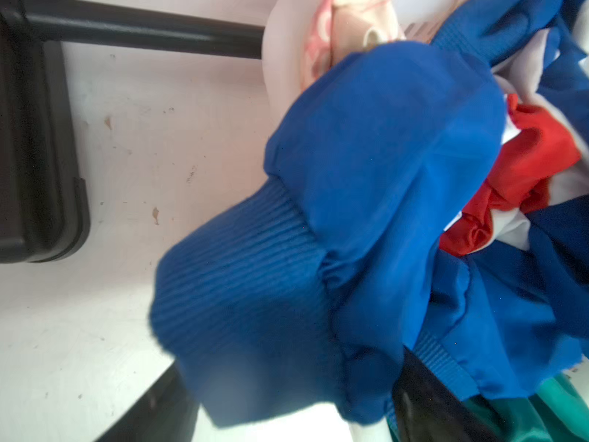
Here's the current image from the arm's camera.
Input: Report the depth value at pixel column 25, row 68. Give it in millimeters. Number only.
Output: 120
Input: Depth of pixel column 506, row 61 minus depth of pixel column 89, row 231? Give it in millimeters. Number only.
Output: -37
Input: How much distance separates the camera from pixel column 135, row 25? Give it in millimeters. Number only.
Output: 126
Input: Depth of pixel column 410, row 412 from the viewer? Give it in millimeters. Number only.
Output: 75
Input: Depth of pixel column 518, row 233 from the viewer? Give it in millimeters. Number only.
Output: 110
